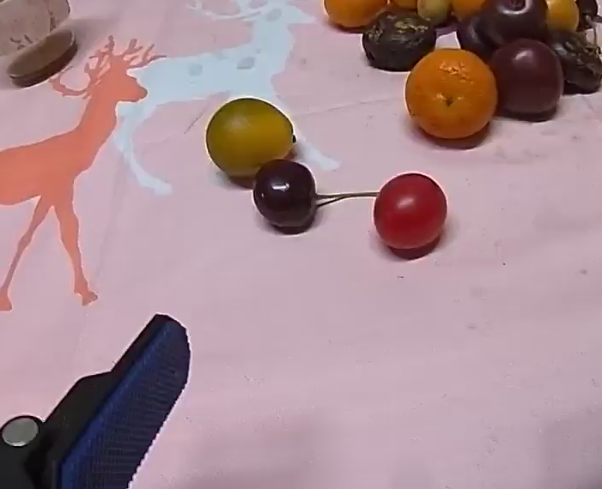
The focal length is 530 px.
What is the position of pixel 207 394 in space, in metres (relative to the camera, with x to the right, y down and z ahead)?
(-0.035, 0.055, 0.187)

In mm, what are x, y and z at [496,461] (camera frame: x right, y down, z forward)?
(57, 69, 146)

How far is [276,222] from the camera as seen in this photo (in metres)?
0.226

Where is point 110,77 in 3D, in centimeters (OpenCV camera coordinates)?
(-13.8, -11.1, 34.2)

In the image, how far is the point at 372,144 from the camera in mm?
257

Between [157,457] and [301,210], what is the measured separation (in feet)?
0.379

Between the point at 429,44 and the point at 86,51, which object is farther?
the point at 86,51

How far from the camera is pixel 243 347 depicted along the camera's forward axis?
198 mm

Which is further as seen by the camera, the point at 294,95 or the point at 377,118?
the point at 294,95

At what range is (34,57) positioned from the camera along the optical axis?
1.176 feet

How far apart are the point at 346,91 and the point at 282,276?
5.01 inches

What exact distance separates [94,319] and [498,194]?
0.187 m

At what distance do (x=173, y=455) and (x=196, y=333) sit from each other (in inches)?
2.00

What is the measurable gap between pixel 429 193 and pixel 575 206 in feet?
0.227

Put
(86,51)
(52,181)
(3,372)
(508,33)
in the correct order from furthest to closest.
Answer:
(86,51), (52,181), (508,33), (3,372)

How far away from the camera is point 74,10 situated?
439 mm

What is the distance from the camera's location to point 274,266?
220 mm

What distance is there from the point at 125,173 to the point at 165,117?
4.7 cm

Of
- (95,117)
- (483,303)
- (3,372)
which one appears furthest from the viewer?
(95,117)

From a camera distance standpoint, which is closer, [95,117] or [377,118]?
[377,118]

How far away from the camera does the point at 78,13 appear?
17.04 inches

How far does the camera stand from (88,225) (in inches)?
10.10

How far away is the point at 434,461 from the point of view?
15.2cm
